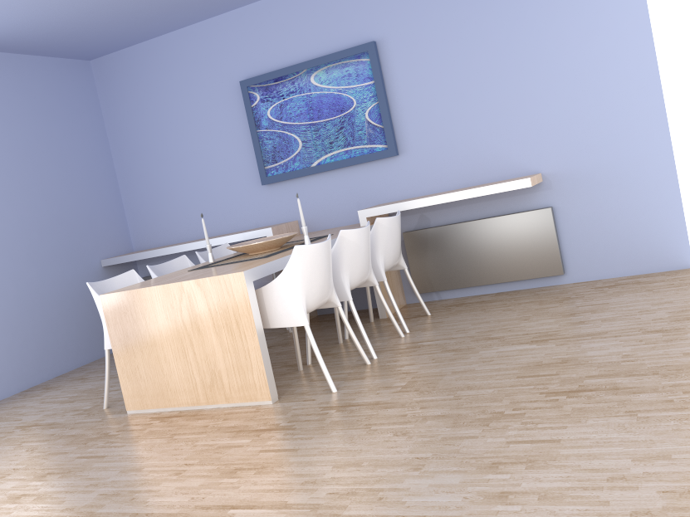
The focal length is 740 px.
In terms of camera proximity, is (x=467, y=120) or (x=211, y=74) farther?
(x=211, y=74)

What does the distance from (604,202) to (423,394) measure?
2.52 m

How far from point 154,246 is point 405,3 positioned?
322cm

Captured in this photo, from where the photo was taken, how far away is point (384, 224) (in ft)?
16.3

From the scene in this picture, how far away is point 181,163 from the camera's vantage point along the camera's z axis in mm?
6667

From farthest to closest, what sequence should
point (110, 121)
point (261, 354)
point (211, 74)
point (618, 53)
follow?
point (110, 121) > point (211, 74) > point (618, 53) > point (261, 354)

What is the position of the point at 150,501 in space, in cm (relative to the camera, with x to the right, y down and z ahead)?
(-76, 95, 287)

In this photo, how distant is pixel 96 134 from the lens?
6827 mm

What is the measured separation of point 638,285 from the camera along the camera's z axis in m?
4.91

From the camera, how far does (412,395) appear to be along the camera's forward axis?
11.6 feet

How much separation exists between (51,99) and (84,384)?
2.60 m

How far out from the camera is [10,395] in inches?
220

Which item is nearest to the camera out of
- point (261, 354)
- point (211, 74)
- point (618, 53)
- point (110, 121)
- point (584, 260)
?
point (261, 354)

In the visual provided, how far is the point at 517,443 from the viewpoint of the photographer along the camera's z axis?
271cm

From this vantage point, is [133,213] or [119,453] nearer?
[119,453]

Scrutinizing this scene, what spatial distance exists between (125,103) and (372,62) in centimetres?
251

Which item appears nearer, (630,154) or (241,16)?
(630,154)

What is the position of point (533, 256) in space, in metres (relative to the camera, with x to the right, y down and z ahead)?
(1.39, -0.02, 5.46)

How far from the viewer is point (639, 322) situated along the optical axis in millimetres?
4004

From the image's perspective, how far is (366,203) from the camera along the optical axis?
6004 mm

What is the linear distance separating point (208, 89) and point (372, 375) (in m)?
3.46

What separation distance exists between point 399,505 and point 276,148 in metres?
4.22

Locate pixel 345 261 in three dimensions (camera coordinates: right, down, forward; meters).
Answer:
(0.00, 0.02, 4.44)
